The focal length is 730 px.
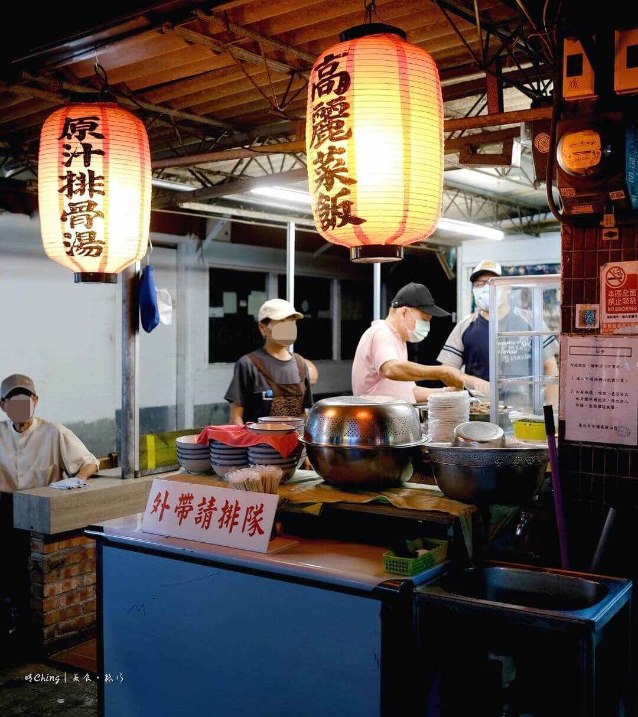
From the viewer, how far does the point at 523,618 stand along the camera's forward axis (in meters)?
2.59

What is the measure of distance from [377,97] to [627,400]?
1.83 metres

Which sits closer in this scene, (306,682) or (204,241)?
(306,682)

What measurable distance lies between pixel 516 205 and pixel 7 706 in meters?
11.8

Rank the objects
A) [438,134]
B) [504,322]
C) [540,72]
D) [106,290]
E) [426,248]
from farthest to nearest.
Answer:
[426,248] > [106,290] > [504,322] > [540,72] > [438,134]

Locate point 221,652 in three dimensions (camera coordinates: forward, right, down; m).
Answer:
(3.42, -0.46, 1.39)

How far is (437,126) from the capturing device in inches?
140

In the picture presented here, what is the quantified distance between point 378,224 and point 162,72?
11.0ft

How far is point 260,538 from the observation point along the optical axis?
3.39m

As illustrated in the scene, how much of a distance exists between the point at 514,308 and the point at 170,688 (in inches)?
214

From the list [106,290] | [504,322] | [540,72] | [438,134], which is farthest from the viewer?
[106,290]

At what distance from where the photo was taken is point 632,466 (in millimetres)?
3398

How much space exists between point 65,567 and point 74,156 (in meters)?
3.43

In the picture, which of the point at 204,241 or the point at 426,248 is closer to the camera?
the point at 204,241

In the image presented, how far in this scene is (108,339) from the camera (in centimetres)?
1091

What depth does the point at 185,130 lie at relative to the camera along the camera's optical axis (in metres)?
7.55

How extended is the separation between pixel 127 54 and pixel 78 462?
3.45m

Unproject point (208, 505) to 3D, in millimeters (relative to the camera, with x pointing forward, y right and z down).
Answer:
(3576, -542, 722)

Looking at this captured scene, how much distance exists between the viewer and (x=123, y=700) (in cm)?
380

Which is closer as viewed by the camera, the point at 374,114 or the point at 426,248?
the point at 374,114

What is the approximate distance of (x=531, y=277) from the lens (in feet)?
19.0

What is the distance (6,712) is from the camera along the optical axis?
16.0ft

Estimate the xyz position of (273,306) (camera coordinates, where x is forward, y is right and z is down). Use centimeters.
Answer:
(653, -41, -47)
